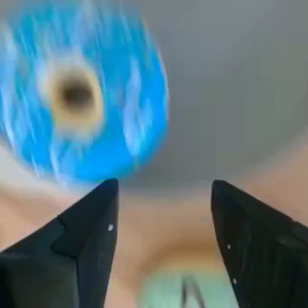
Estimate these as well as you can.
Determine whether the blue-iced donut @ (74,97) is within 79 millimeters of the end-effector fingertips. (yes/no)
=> yes
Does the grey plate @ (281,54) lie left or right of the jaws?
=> right
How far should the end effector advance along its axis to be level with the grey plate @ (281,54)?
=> 0.043 meters
